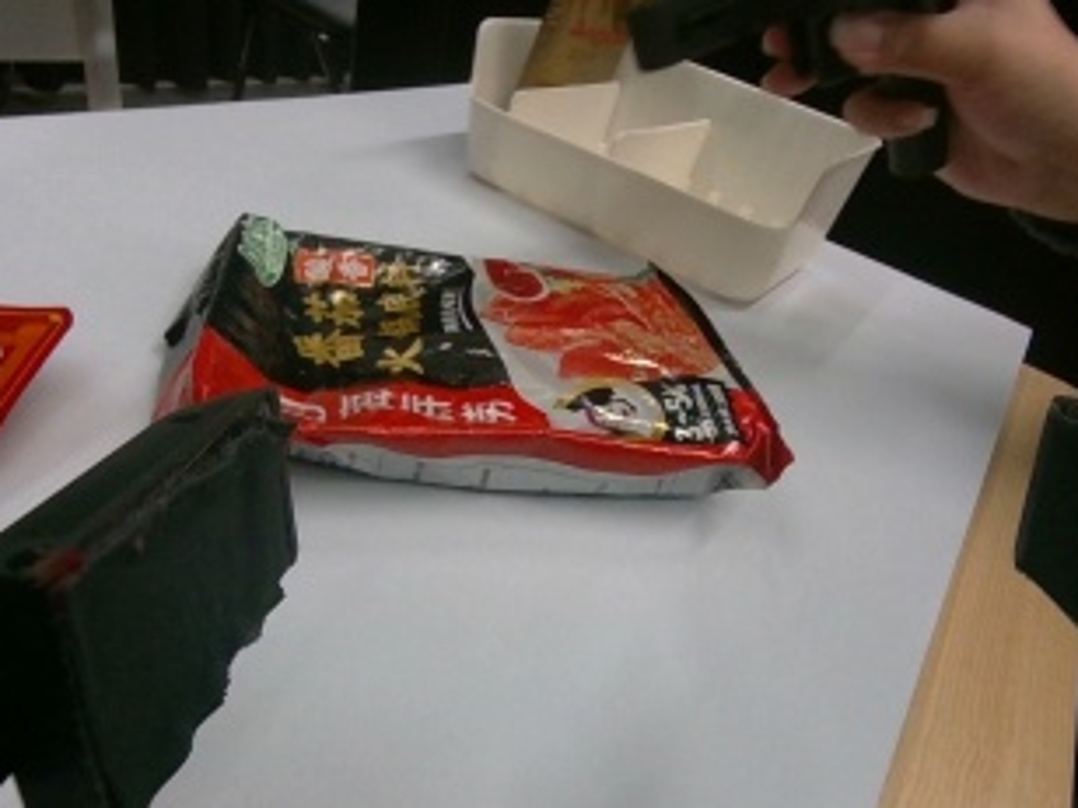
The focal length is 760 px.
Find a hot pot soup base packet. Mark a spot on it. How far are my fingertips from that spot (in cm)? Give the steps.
Where the fingertips would meet: pixel (649, 446), depth ≈ 11.4 cm
Hot pot soup base packet: pixel (474, 372), depth ≈ 27.5 cm
Ahead = object depth − fingertip depth = 27.5 − 11.4 = 16.1 cm
Right of the fingertips ≈ -4.9 cm
Down from the fingertips ≈ -1.6 cm
Straight-line distance = √(ahead² + right² + down²) = √(16.1² + (-4.9)² + (-1.6)²) = 16.9 cm
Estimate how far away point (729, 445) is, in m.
0.260
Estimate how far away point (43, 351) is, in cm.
22.0
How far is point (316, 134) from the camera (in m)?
0.488
